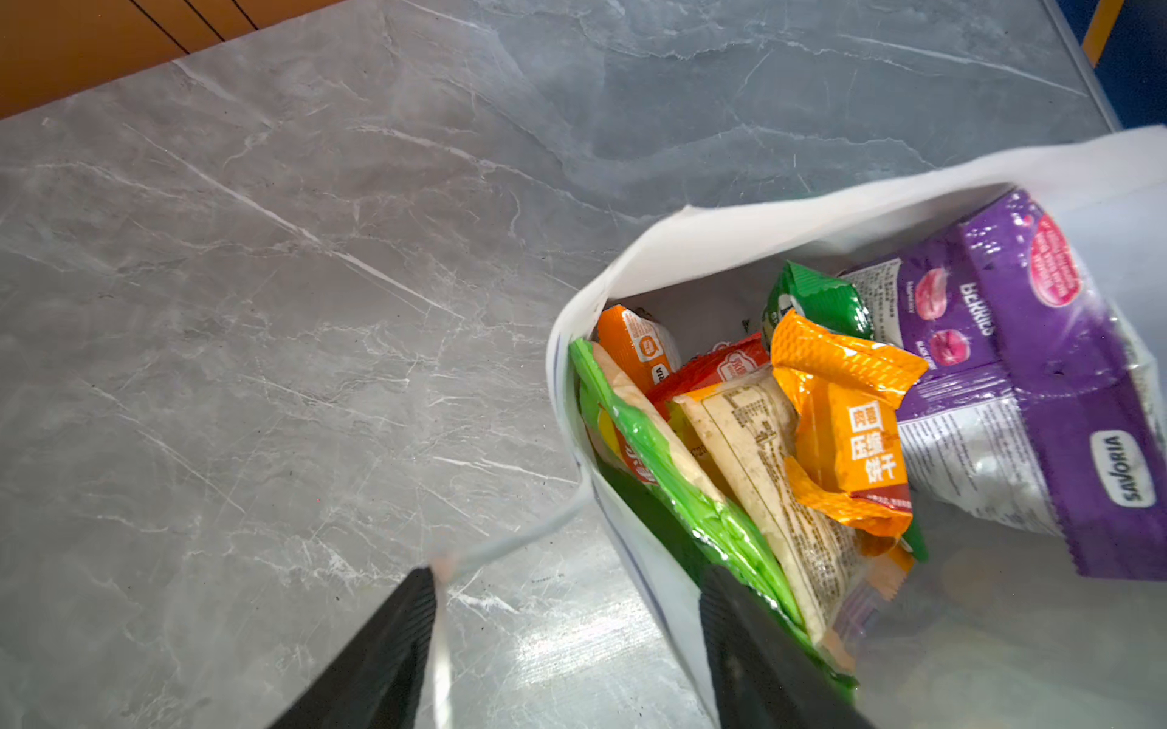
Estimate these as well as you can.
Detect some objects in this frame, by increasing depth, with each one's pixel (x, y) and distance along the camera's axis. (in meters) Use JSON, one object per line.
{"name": "green snack packet", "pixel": [721, 533], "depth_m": 0.135}
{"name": "orange snack packet", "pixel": [846, 465], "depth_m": 0.147}
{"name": "beige snack packet", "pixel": [747, 424], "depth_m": 0.157}
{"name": "green snack packet", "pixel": [834, 304], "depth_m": 0.181}
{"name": "red snack packet", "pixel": [724, 363], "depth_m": 0.199}
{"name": "orange snack packet", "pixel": [640, 347], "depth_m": 0.226}

